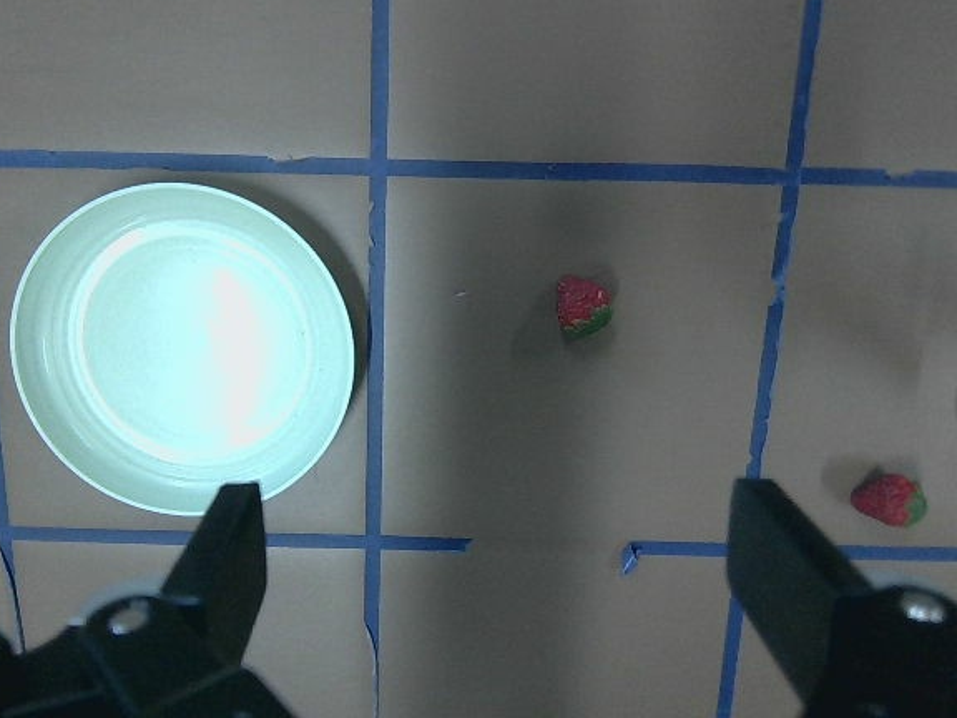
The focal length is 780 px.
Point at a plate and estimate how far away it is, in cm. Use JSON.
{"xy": [183, 348], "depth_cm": 46.6}
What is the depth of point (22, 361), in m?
0.454
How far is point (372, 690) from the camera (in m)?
0.521
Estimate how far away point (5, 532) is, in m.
0.497
